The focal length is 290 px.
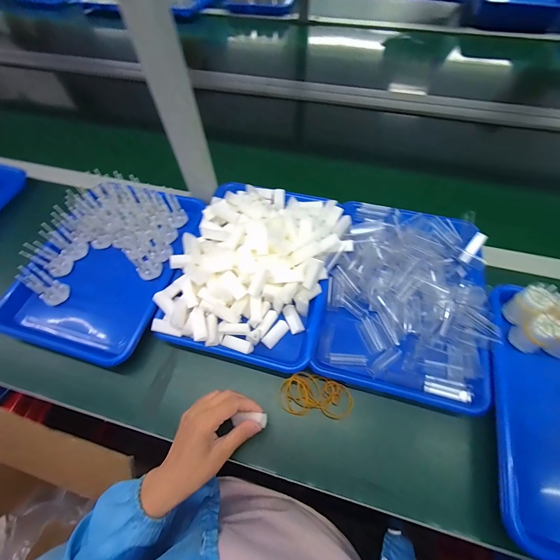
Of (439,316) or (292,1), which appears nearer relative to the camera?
(439,316)

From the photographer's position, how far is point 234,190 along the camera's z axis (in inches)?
22.14

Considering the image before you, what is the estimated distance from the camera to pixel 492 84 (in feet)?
3.768

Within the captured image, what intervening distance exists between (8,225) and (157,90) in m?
0.466

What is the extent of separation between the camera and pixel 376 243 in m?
0.486

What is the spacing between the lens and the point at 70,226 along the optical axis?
52.1 centimetres

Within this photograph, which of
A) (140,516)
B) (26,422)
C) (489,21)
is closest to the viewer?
(140,516)

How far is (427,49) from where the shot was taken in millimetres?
1137

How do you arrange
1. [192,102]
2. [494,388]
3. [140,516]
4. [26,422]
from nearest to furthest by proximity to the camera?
[140,516]
[494,388]
[192,102]
[26,422]

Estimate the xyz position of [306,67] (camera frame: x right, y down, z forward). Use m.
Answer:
(0.107, -0.861, 1.199)

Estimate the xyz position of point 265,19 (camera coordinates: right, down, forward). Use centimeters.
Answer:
(-5.4, -97.6, 110.8)

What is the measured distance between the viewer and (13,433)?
1.880 ft

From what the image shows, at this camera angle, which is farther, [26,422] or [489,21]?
[489,21]

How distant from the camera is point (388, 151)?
1.106 m

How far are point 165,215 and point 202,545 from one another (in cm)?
48.3

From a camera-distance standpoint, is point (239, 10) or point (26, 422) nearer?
point (26, 422)

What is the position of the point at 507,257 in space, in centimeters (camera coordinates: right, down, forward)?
(70.1, -6.8, 90.5)

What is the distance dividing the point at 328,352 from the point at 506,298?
282mm

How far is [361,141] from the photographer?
1.128 metres

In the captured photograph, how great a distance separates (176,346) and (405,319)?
0.348m

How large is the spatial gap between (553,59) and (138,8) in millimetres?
1383

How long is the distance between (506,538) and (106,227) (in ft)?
2.363

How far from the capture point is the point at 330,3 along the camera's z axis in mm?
1528
